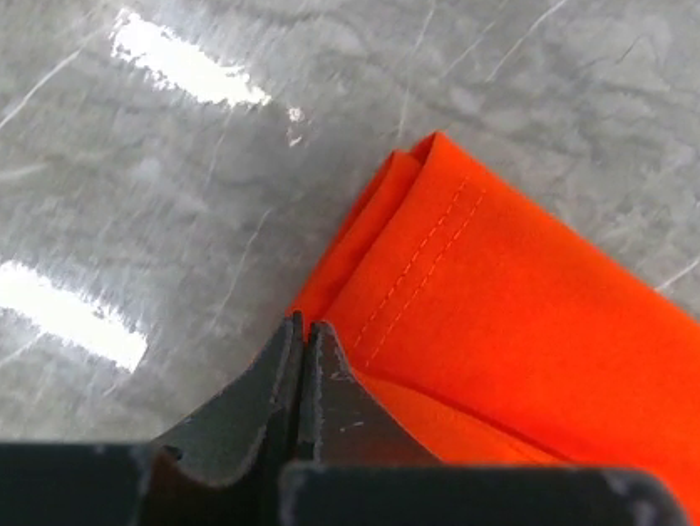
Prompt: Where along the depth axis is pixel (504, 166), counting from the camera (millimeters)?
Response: 194 millimeters

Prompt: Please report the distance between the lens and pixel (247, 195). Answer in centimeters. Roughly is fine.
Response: 18 centimeters

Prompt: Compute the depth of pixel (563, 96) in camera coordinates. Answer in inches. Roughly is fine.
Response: 8 inches

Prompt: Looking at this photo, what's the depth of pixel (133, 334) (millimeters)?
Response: 183 millimeters

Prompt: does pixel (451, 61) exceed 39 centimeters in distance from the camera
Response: no

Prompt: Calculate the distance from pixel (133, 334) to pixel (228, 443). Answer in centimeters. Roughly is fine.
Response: 11 centimeters

